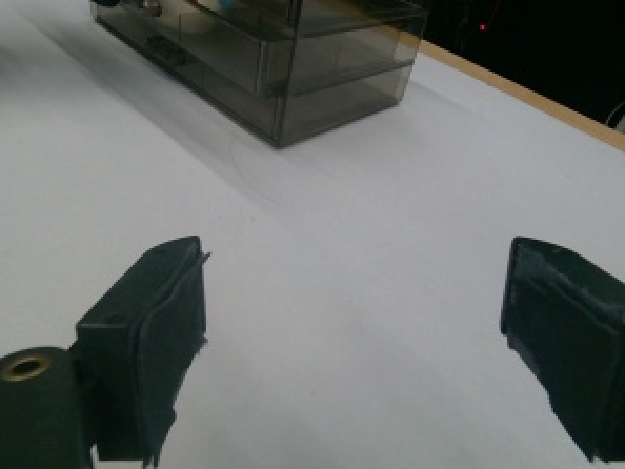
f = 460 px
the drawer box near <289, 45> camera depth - 24.4 cm.
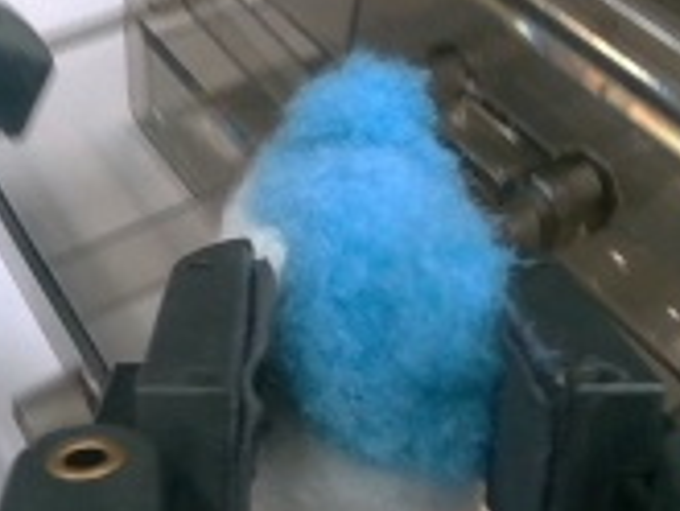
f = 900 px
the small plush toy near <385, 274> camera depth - 8.8 cm.
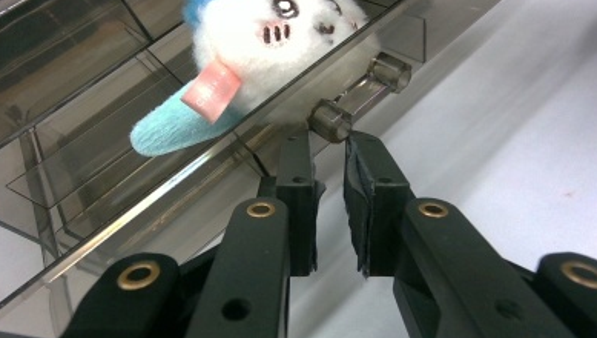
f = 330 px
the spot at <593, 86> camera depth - 13.6 cm.
